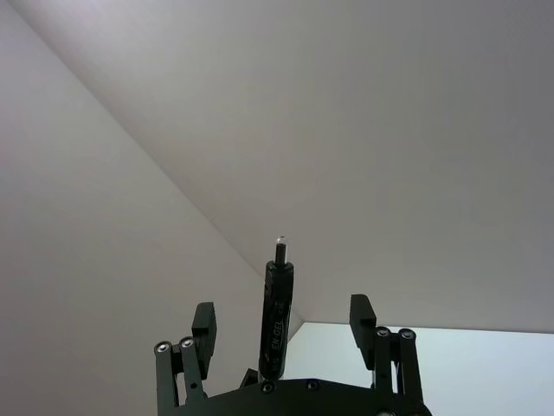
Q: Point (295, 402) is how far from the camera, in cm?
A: 10.1
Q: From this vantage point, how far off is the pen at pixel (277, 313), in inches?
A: 5.9
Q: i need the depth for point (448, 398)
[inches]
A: 16.9
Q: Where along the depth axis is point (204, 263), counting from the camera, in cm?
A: 84.0
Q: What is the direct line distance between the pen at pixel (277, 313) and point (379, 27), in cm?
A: 26.0
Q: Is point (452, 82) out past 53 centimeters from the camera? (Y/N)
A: N
